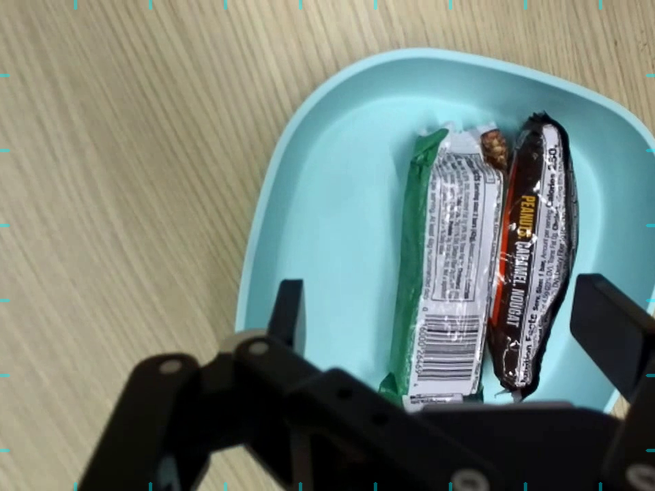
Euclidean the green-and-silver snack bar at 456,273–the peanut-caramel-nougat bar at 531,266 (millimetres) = 32
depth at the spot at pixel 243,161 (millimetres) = 211
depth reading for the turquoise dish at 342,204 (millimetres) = 221
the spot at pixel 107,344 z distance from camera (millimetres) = 221
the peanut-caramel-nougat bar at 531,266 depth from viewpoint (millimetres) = 206
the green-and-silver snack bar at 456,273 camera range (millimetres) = 205
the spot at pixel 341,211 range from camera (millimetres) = 221
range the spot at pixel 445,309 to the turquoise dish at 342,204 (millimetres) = 64
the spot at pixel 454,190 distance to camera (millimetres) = 197
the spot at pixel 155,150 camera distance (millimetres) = 205
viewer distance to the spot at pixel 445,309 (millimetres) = 208
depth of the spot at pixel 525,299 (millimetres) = 208
